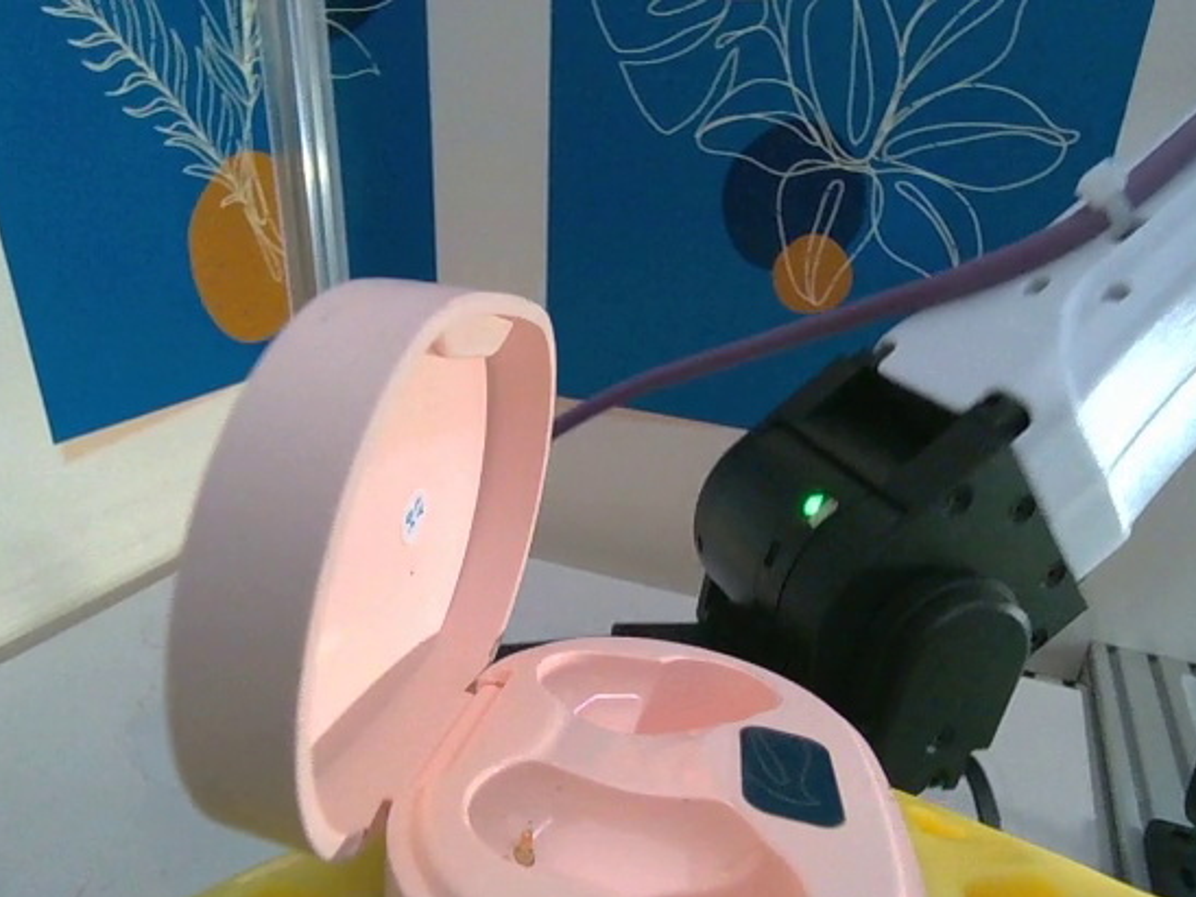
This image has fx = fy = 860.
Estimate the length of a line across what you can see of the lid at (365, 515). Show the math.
True span ≈ 4.0 cm
Opposite edges: (273, 839), (431, 285)
Span in pixels = √((431 − 273)² + (839 − 285)²) = 576 px
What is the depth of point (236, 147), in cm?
71.6
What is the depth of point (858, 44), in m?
0.594
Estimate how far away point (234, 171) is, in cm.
71.8
